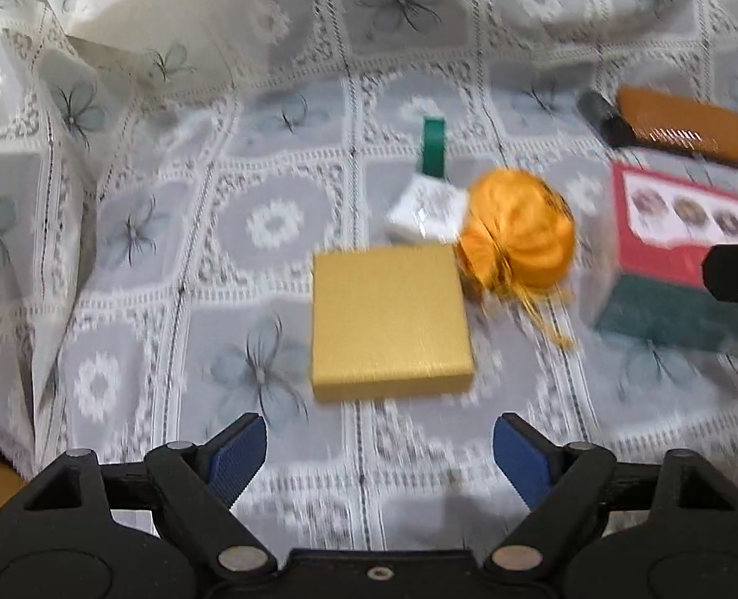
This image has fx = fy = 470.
please estimate depth for the orange drawstring pouch at pixel (x=522, y=238)
In cm, please.
=> In this image, the depth of the orange drawstring pouch at pixel (x=522, y=238) is roughly 26.3 cm.
Between pixel (x=636, y=288) and pixel (x=57, y=266), how much farther out is the latter, in cm?
=> The additional distance from the camera to pixel (x=57, y=266), beyond pixel (x=636, y=288), is 7.0 cm.
Say the depth of the gold box at pixel (x=389, y=331). In cm, please.
=> The gold box at pixel (x=389, y=331) is at a depth of 24.6 cm.
How distant is the red-topped green box at pixel (x=684, y=231) from pixel (x=517, y=372), in cm?
=> The actual distance between pixel (x=517, y=372) and the red-topped green box at pixel (x=684, y=231) is close to 13.4 cm.
how far apart the gold box at pixel (x=389, y=331) and the orange drawstring pouch at pixel (x=522, y=238)
In cm, please.
=> A straight line from the gold box at pixel (x=389, y=331) to the orange drawstring pouch at pixel (x=522, y=238) would be 9.7 cm long.
What distance is the red-topped green box at pixel (x=684, y=231) from the camera at, in cm?
=> The red-topped green box at pixel (x=684, y=231) has a depth from the camera of 22.7 cm.
What is the distance between the camera and pixel (x=301, y=543), in cm?
=> In camera coordinates, pixel (x=301, y=543) has a depth of 21.7 cm.
Can you tell me which is farther away, pixel (x=508, y=4) or pixel (x=240, y=410)?
=> Of the pair pixel (x=508, y=4) and pixel (x=240, y=410), the one farther out is pixel (x=508, y=4).
